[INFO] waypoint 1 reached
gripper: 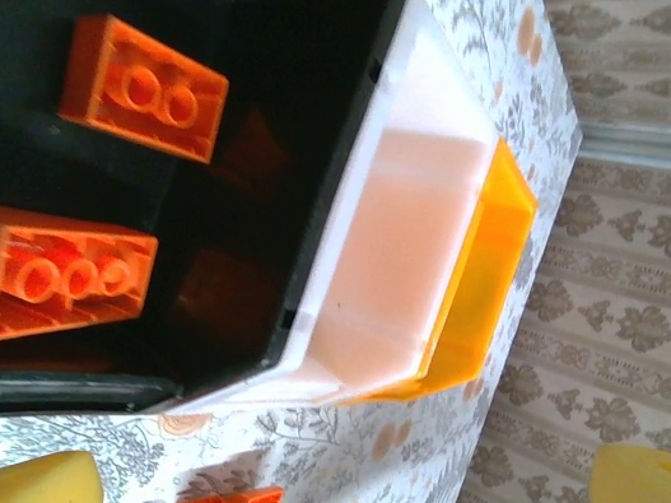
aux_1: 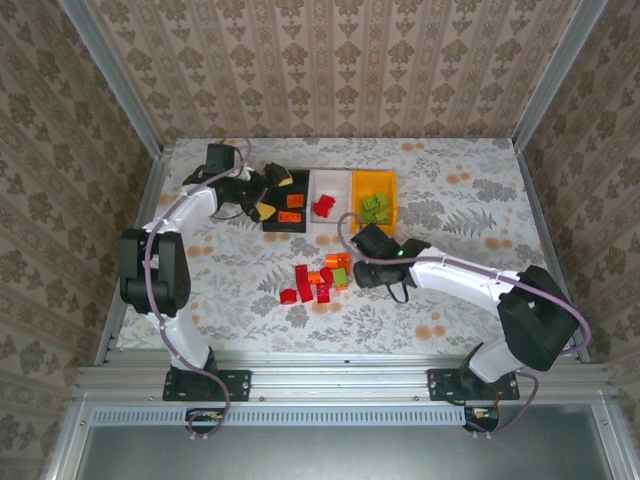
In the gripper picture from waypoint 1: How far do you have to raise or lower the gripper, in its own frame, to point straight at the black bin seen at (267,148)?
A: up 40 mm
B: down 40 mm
A
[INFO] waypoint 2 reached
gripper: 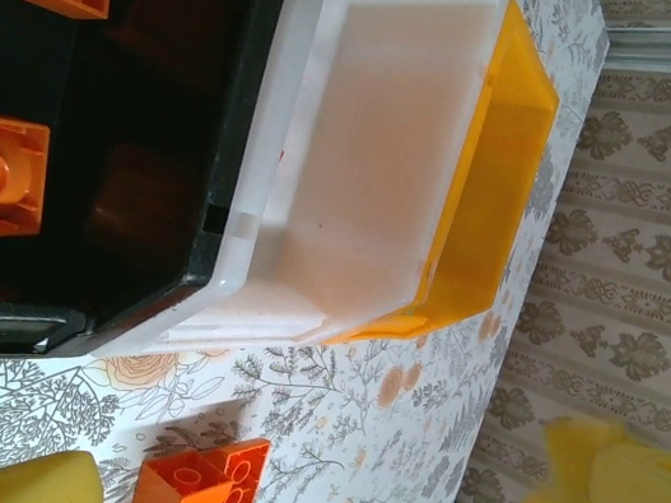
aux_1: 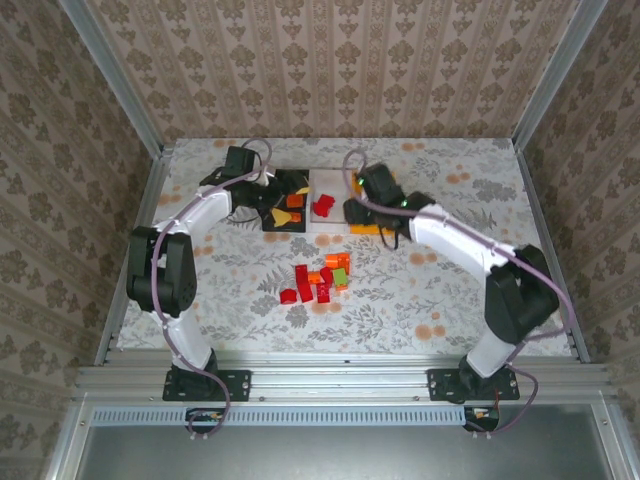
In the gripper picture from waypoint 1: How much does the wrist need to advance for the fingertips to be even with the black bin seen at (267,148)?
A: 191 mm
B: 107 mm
B
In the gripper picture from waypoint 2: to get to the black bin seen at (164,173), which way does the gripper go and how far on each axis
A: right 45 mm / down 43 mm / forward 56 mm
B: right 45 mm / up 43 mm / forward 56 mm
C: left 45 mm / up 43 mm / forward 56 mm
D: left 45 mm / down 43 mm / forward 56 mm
C
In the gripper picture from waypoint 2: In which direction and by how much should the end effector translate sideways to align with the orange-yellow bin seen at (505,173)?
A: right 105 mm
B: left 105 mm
A
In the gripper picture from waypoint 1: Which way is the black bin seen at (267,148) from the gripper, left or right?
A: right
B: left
B
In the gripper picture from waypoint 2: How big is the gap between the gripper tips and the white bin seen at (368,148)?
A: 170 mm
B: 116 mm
A
